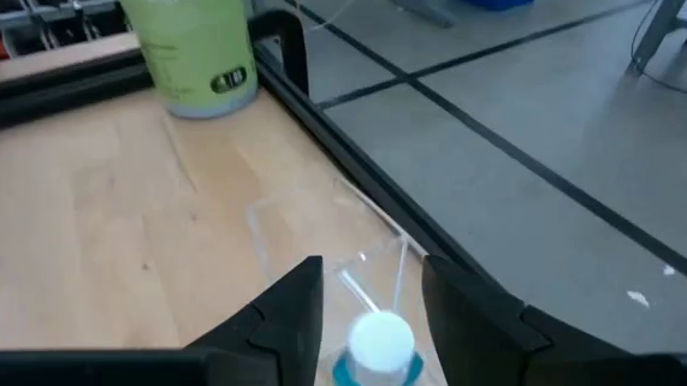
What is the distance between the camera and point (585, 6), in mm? 2802 mm.
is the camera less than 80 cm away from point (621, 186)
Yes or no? No.
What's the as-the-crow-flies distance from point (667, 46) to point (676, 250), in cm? 167.7 cm.
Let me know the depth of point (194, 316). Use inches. 9.5 in.
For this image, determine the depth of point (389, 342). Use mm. 89 mm.
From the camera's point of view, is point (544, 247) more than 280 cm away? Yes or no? No.
